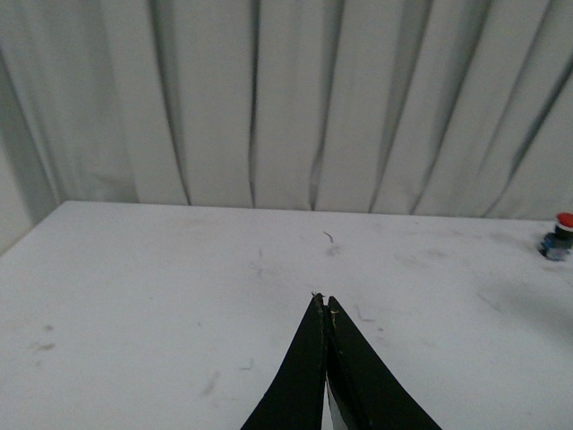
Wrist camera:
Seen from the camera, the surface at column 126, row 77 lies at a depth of 530mm.
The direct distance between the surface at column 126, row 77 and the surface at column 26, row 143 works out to 231mm.
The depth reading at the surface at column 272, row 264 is 562mm.
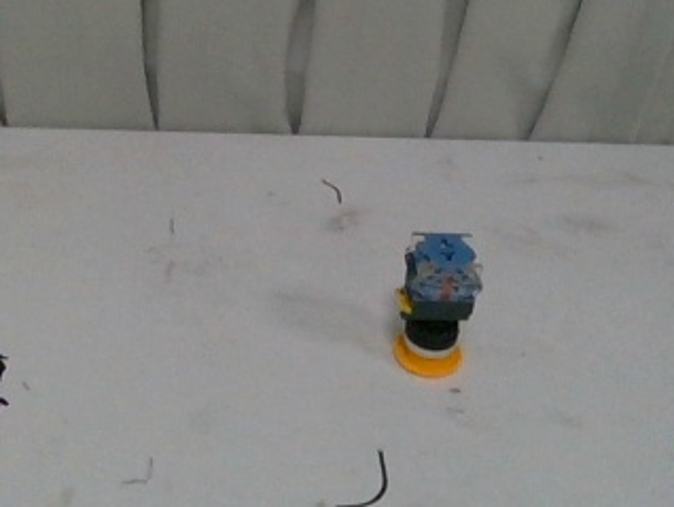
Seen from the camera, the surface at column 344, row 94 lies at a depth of 674mm.
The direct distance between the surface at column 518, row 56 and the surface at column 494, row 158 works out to 85mm.
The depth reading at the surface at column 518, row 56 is 664mm.
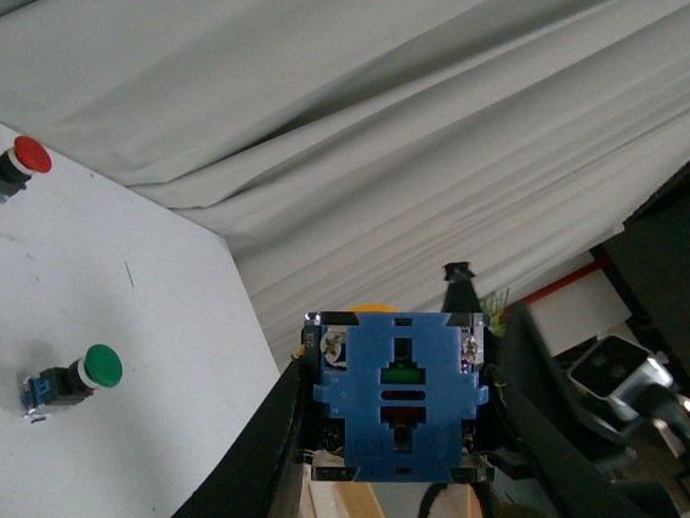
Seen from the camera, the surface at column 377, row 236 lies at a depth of 1128mm.
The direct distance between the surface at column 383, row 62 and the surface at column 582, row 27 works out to 334mm.
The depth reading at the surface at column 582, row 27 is 747mm.
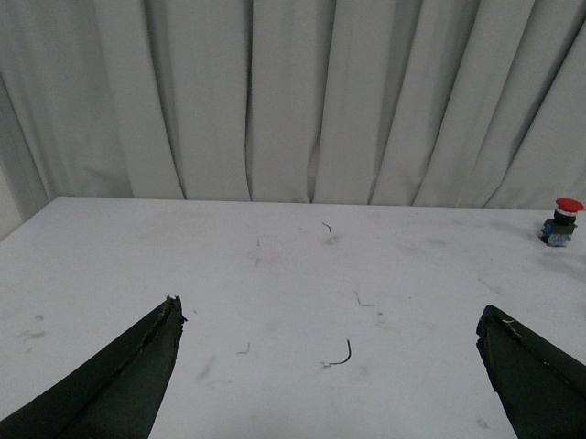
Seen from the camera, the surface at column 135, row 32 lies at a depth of 511mm.
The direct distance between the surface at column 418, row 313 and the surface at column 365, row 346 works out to 95mm.
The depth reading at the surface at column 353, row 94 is 568mm.
